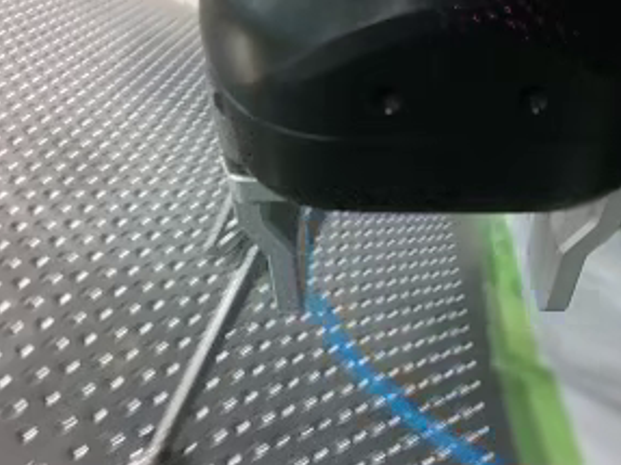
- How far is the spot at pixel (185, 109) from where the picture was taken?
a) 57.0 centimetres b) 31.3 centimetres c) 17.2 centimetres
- a)
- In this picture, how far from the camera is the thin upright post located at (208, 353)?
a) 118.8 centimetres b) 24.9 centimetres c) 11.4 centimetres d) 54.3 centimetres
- b)
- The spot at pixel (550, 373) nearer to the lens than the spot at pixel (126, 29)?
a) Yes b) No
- a)
